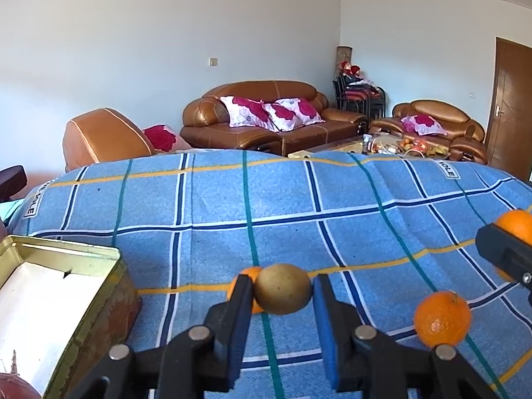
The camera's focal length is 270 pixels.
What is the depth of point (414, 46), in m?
3.073
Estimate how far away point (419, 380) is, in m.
0.061
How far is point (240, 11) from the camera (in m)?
2.352
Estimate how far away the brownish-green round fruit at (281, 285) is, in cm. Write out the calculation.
Actual size: about 2.3 cm
Edges: (280, 263), (284, 314)
Size in the image = sqrt((284 - 280)^2 + (314 - 263)^2) = 51 px
Depth = focal length * actual size / size in the image = 270 * 2.3 / 51 = 12.2 cm
